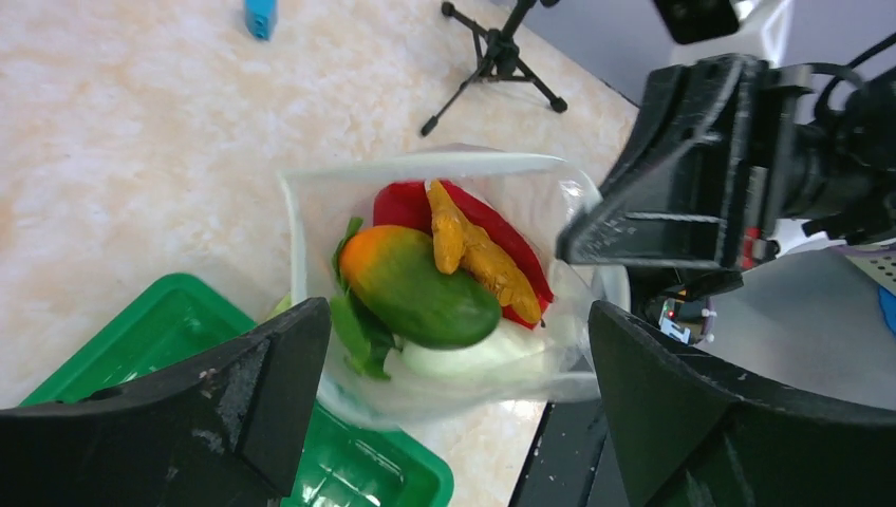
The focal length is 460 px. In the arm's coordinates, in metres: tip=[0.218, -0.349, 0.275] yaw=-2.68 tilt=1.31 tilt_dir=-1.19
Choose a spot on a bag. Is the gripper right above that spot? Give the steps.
Bag: pixel (536, 190)
Going straight down, the gripper lands at: (354, 400)
Gap right in the picture ≈ 0.053 m
Gap up in the picture ≈ 0.077 m
Picture right, in the arm's axes = (cos(yaw), sin(yaw)) = (cos(-2.68), sin(-2.68)) = (-0.895, -0.445)
Picture up, in the arm's axes = (-sin(yaw), cos(yaw)) = (0.445, -0.895)
Move = gap right × picture right + gap up × picture up = 0.053 × (-0.895, -0.445) + 0.077 × (0.445, -0.895) = (-0.013, -0.092) m
Goal = tip + move = (0.218, -0.349) + (-0.013, -0.092) = (0.205, -0.441) m
Length of the move = √((-0.013)² + (-0.092)²) = 0.093 m
Lined up (within 0.02 m)? 0.093 ≥ 0.02, so no
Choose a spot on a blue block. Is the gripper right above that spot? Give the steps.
Blue block: pixel (259, 23)
Going straight down, the gripper lands at: (354, 400)
Gap right in the picture ≈ -0.131 m
Gap up in the picture ≈ 0.345 m
Picture right, in the arm's axes = (cos(yaw), sin(yaw)) = (cos(-2.68), sin(-2.68)) = (-0.895, -0.445)
Picture up, in the arm's axes = (-sin(yaw), cos(yaw)) = (0.445, -0.895)
Move = gap right × picture right + gap up × picture up = -0.131 × (-0.895, -0.445) + 0.345 × (0.445, -0.895) = (0.271, -0.250) m
Goal = tip + move = (0.218, -0.349) + (0.271, -0.250) = (0.489, -0.599) m
Length of the move = √(0.271² + (-0.250)²) = 0.369 m
Lined up (within 0.02 m)? 0.369 ≥ 0.02, so no
